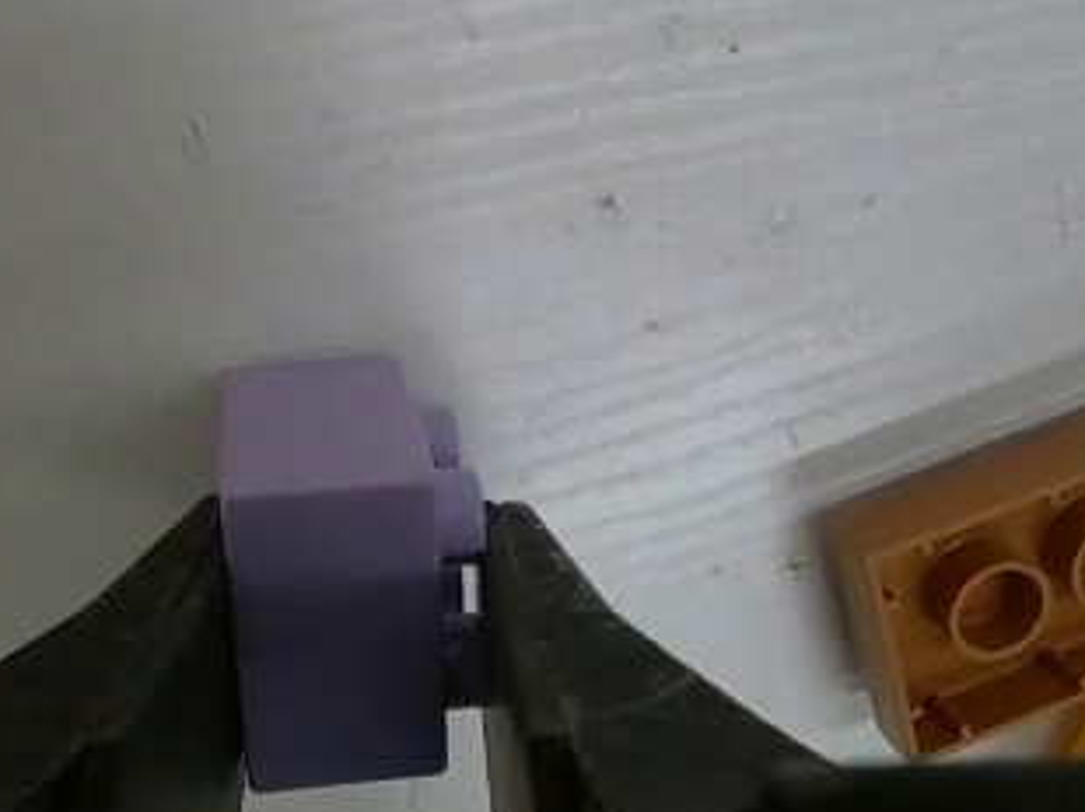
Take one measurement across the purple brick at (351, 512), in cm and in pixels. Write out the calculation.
Actual size ≈ 4.3 cm
Edge pixels: (338, 361), (376, 780)
Size in the image = √((376 − 338)² + (780 − 361)²) = 421 px
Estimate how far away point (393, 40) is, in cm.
14.1
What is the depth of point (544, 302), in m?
0.153
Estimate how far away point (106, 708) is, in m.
0.088
